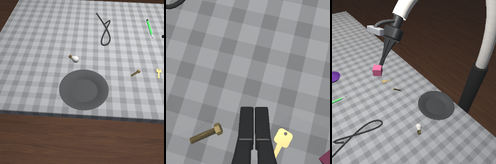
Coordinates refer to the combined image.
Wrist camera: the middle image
Query: How much distance separates the camera from the key at 282,140? Roughly is fine.
Result: ~27 cm
Query: How much distance separates the camera from the bolt at 207,133? Roughly is fine.
Result: ~27 cm
Query: How much distance separates the camera from point 260,38? Roughly is fine.
Result: ~30 cm
